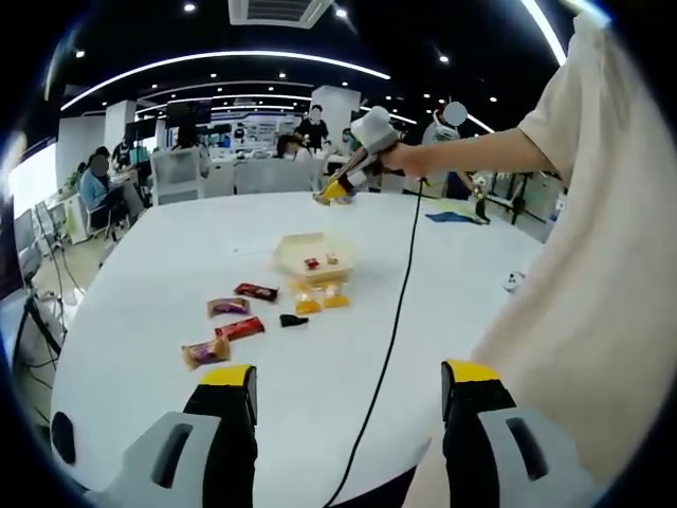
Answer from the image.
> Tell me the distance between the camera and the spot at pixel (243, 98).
449.8 cm
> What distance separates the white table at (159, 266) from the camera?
44.8 cm
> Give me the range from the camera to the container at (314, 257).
57.6 cm
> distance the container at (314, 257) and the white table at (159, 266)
43.6 cm
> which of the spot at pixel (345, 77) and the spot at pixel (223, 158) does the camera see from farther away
the spot at pixel (345, 77)
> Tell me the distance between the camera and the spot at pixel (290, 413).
24.2 cm
